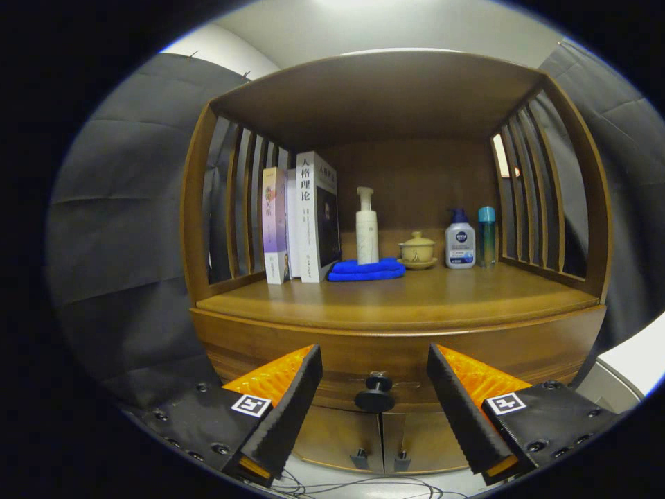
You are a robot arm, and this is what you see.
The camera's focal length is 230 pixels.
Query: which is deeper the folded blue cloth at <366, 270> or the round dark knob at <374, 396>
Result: I think the folded blue cloth.
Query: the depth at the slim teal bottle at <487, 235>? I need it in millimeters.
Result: About 373mm.
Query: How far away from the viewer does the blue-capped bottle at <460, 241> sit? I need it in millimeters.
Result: Roughly 393mm.
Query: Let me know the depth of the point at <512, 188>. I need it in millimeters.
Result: 334mm, roughly.
